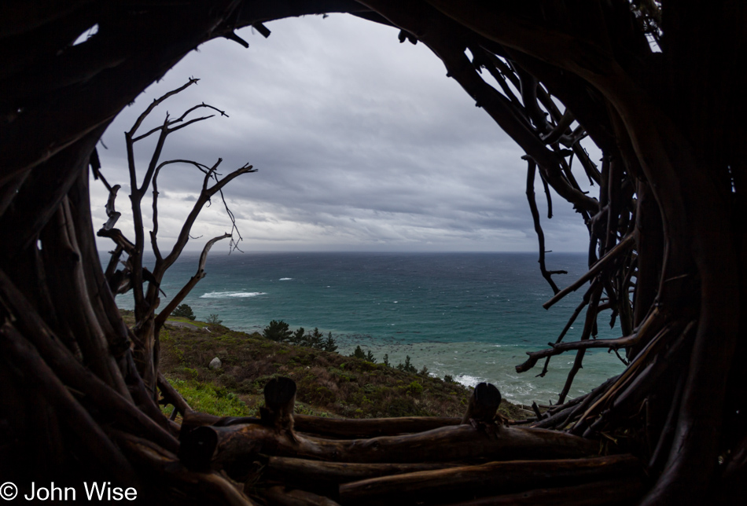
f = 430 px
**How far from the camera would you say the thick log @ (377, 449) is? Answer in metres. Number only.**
1.66

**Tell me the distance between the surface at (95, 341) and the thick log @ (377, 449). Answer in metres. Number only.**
1.13

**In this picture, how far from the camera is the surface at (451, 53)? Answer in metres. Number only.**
1.64

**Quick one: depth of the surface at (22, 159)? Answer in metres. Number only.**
1.54

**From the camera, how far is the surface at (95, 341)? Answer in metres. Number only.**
1.61

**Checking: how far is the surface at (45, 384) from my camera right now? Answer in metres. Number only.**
1.57

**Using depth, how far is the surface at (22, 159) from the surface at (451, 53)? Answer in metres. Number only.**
1.60

